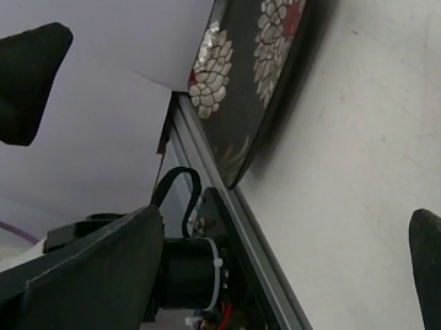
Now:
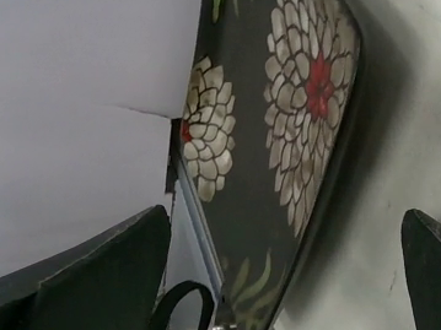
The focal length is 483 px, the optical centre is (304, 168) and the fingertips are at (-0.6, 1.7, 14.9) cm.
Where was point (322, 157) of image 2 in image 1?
[286, 55]
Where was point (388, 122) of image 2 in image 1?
[326, 27]
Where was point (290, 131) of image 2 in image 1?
[271, 53]
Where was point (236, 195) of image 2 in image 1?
[227, 110]
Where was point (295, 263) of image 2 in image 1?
[260, 126]
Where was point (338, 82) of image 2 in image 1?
[302, 11]
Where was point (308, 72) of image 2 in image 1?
[286, 14]
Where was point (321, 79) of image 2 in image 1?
[293, 14]
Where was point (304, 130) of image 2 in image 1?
[279, 48]
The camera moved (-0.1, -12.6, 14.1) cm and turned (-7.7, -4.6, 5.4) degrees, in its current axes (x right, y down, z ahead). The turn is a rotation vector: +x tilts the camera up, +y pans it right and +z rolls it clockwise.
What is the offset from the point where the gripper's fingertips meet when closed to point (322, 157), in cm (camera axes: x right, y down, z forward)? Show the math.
Match in image 1: (286, 55)
Lens distortion: small
With the camera's turn undone = (286, 55) rotated by (7.7, 4.6, -5.4) degrees = (311, -15)
Disparity in y = -15 - 157 = -172 px
Pixels from centre = -15 - 168 = -183 px
Depth = (focal length * move down - pixels from centre * move ahead) / disparity = (483 * (-12.6) - (-183) * 14.1) / (-172) = (-6085.8 - (-2580.3)) / (-172) = -3505.5 / (-172) = 20.4 cm
Right of the camera = (x - centre x) * depth / focal length = (322 - 304) * 20.4 / 483 = 0.8 cm
Down from the camera = (y - centre y) * depth / focal length = (157 - 168) * 20.4 / 483 = -0.5 cm
Offset = (right, down, depth) - fingertips = (0.8, -0.5, 20.4) - (-0.6, 1.7, 14.9) = (1.4, -2.2, 5.5) cm
Would closing now pinch that exact spot? no
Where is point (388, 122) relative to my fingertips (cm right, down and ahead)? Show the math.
Match in image 1: (326, 27)
Lens distortion: small
With the camera's turn undone = (326, 27) rotated by (7.7, 4.6, -5.4) degrees = (350, -51)
Disparity in y = -51 - 122 = -173 px
Pixels from centre = -51 - 168 = -219 px
Depth = (focal length * move down - pixels from centre * move ahead) / disparity = (483 * (-12.6) - (-219) * 14.1) / (-173) = (-6085.8 - (-3087.9)) / (-173) = -2997.9 / (-173) = 17.3 cm
Right of the camera = (x - centre x) * depth / focal length = (388 - 304) * 17.3 / 483 = 3.0 cm
Down from the camera = (y - centre y) * depth / focal length = (122 - 168) * 17.3 / 483 = -1.6 cm
Offset = (right, down, depth) - fingertips = (3.0, -1.6, 17.3) - (-0.6, 1.7, 14.9) = (3.6, -3.3, 2.4) cm
Would closing now pinch that exact spot? no
